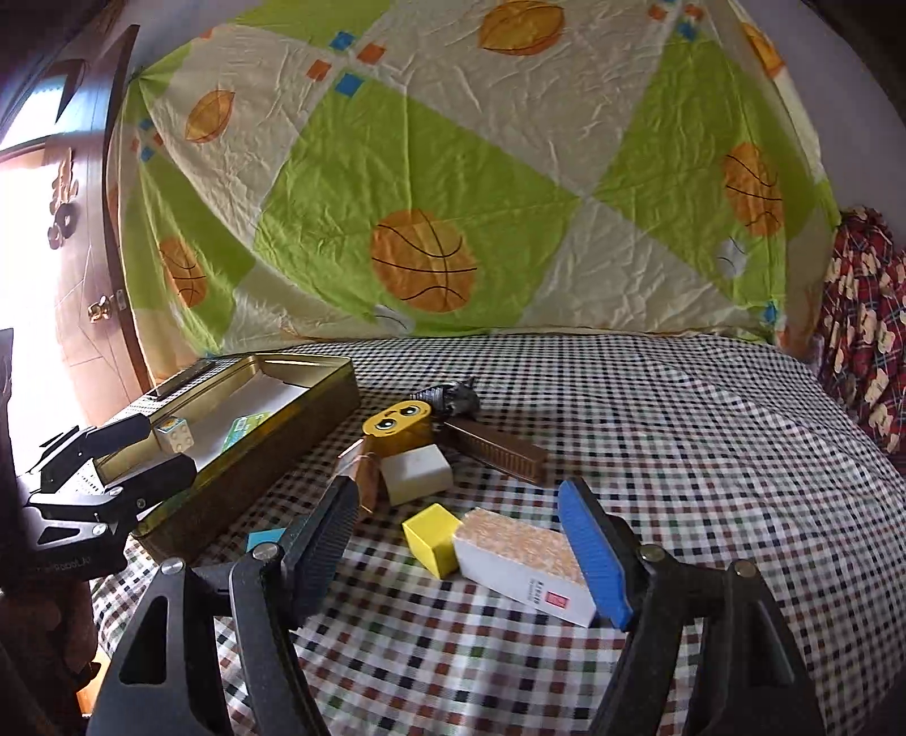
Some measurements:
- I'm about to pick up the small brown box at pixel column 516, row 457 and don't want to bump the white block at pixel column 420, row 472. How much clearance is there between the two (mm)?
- Approx. 23mm
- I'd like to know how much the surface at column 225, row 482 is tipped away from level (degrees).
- Approx. 90°
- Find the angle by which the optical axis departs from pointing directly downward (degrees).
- Approx. 67°
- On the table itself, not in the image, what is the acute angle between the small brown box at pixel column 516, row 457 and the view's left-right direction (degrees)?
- Approx. 42°
